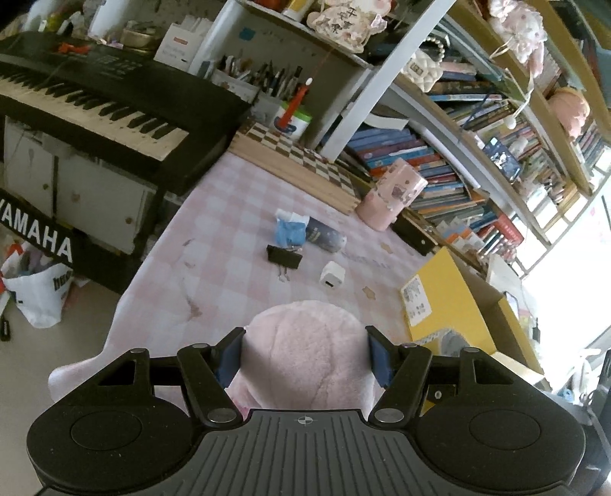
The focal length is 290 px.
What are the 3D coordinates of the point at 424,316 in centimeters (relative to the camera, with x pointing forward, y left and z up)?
(40.4, -17.9, -8.1)

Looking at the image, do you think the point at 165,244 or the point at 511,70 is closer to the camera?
the point at 165,244

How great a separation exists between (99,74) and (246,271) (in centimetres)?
53.4

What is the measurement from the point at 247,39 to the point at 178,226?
2.447ft

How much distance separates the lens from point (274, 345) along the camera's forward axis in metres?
0.12

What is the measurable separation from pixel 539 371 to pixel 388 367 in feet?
1.58

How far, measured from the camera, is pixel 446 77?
566 mm

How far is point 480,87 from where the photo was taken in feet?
1.83

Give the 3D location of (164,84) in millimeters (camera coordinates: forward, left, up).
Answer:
(457, 300, 376)

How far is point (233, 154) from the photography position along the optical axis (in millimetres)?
503

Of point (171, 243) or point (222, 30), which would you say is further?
point (222, 30)

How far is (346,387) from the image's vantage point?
0.11 m

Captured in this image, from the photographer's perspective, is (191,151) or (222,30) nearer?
(191,151)

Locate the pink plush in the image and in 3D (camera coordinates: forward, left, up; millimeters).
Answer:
(305,343), at (117, 1, -34)

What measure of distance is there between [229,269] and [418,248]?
548 mm

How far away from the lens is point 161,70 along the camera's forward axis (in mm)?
482

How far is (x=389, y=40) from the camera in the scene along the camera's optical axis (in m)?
0.51

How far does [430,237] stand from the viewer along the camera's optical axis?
0.68m
